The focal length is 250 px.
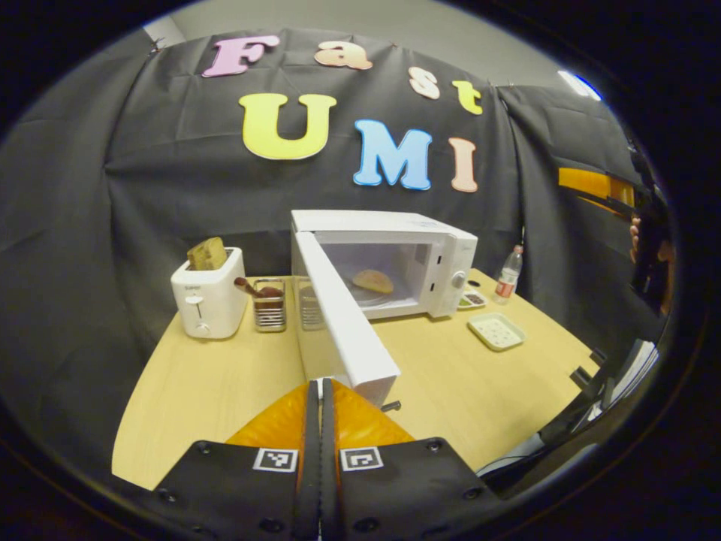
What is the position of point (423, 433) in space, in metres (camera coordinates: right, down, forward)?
(0.121, 0.301, 0.301)

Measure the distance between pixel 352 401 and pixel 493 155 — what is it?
1404mm

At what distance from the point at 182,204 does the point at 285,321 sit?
57.9cm

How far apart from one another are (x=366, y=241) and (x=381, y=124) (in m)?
0.668

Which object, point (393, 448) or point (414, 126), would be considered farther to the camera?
point (414, 126)

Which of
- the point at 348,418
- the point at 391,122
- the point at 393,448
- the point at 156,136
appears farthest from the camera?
the point at 391,122

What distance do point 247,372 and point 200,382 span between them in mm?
100

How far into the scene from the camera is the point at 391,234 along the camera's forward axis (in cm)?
51.6

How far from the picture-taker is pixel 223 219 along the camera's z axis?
2.293 feet

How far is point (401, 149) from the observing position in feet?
2.861

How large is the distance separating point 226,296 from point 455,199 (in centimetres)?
107.0

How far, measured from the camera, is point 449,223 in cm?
110.9

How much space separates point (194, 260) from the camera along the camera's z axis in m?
0.420

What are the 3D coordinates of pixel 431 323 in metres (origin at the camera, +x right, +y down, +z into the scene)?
(0.205, 0.166, 0.645)

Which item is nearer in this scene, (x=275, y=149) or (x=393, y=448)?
(x=393, y=448)

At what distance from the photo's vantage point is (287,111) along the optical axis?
66.2cm

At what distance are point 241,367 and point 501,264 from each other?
1.360 meters

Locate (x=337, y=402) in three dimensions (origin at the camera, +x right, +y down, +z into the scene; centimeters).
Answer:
(-0.9, 7.9, 10.9)

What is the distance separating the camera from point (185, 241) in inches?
26.10

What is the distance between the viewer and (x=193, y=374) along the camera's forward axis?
1.122 feet

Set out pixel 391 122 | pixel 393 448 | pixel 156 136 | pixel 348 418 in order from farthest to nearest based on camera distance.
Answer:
pixel 391 122 → pixel 156 136 → pixel 348 418 → pixel 393 448

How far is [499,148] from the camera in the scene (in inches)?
39.05

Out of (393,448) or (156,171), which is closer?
(393,448)
